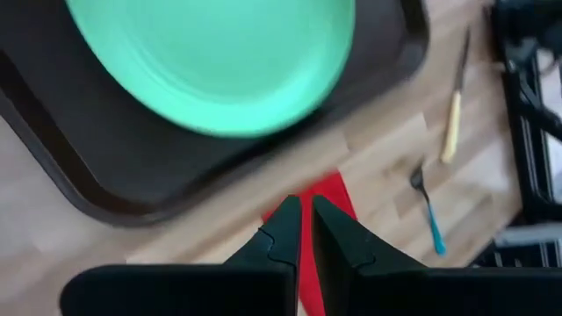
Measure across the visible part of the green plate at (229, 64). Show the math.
Actual size ≈ 21.6 cm
Edges: (106, 68), (342, 68)
Size in the image = 342 - 106 = 236 px
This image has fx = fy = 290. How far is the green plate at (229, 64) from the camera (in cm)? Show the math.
Depth = focal length * actual size / size in the image = 290 * 21.6 / 236 = 26.5 cm
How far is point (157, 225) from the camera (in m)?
0.283
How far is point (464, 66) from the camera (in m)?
0.452
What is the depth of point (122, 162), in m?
0.260
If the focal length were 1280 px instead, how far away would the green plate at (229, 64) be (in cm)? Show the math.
Depth = focal length * actual size / size in the image = 1280 * 21.6 / 236 = 117.2 cm
